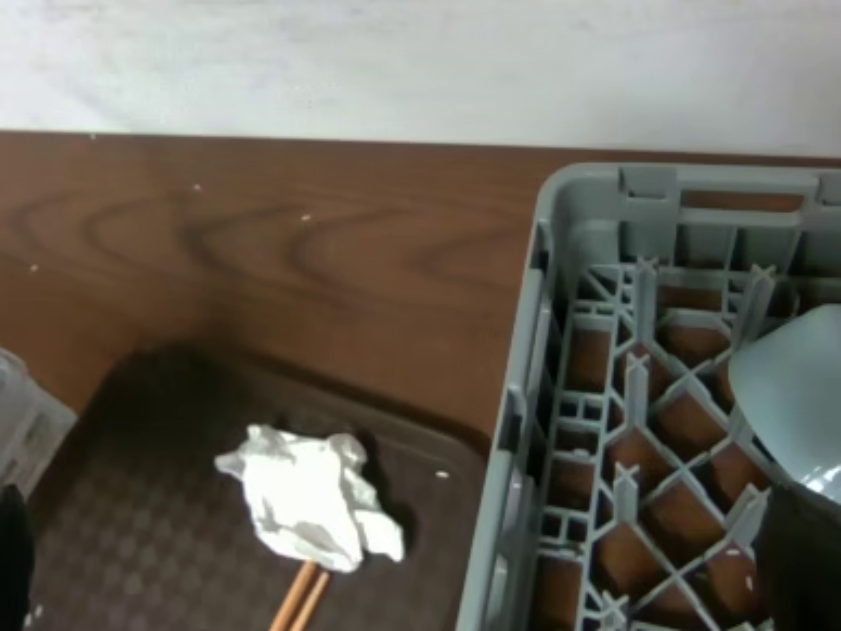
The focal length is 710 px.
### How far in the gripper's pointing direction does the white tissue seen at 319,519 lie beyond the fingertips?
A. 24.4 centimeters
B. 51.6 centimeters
A.

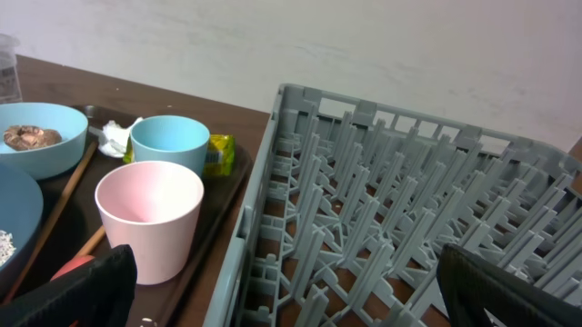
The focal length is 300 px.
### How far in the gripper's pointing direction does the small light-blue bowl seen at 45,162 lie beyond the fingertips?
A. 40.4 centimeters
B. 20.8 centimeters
B.

